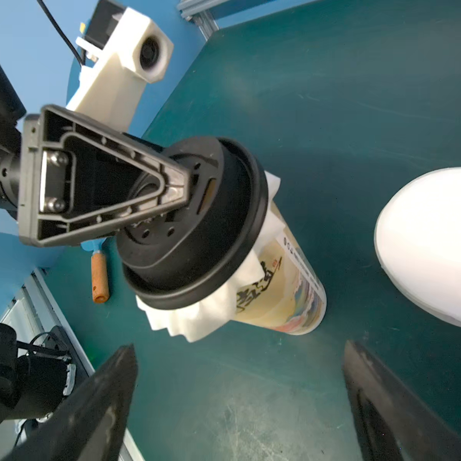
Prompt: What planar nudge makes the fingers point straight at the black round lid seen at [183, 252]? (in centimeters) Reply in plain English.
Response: Move the gripper 2.2 centimeters to the left and 2.6 centimeters up.

